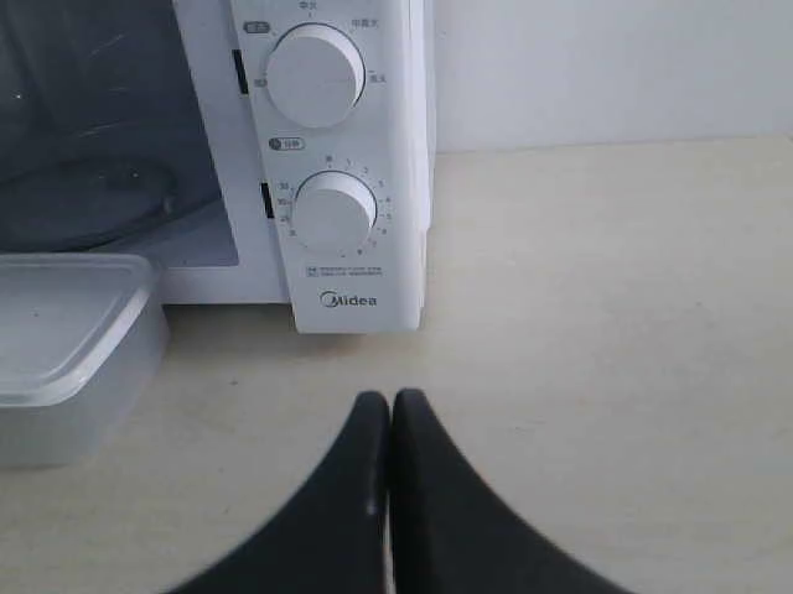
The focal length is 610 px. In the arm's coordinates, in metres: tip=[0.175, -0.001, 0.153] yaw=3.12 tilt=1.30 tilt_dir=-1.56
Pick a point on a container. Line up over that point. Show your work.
Container: at (67, 352)
Where the gripper would land: below the image
Offset right in the image ~ -0.190 m
Offset up in the image ~ 0.170 m
Image right, in the arm's axes = (cos(yaw), sin(yaw)) = (cos(3.12), sin(3.12)) = (-1.000, 0.022)
Image up, in the arm's axes = (-sin(yaw), cos(yaw)) = (-0.022, -1.000)
Move = offset right * image right + offset up * image up = -0.190 * (-1.000, 0.022) + 0.170 * (-0.022, -1.000) = (0.186, -0.174) m
Target = tip + move = (0.175, -0.001) + (0.186, -0.174) = (0.361, -0.175) m
Distance to move = sqrt(0.186**2 + (-0.174)**2) = 0.255 m
Lined up before the move (within 0.02 m)? 0.255 >= 0.02, so no
